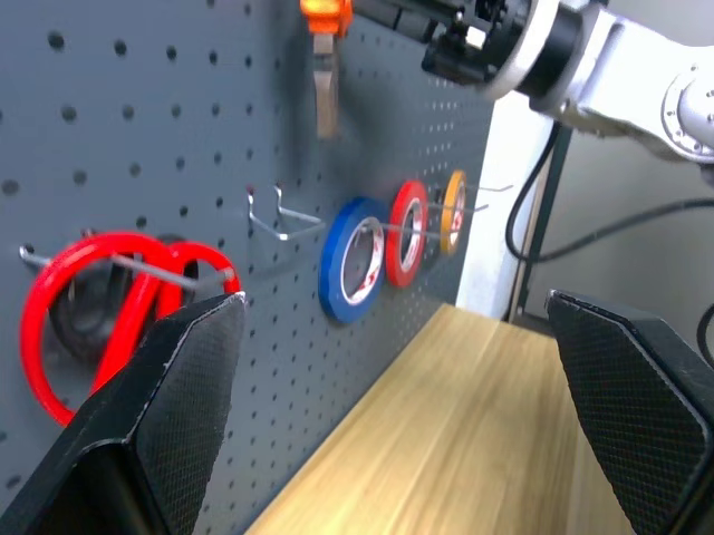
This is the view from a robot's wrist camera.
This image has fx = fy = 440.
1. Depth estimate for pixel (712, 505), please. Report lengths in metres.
around 0.060 m
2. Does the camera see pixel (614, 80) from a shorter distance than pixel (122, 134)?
no
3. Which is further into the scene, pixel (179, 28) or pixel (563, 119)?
pixel (563, 119)
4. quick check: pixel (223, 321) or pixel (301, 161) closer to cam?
pixel (223, 321)
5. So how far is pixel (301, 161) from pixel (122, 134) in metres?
around 0.125 m
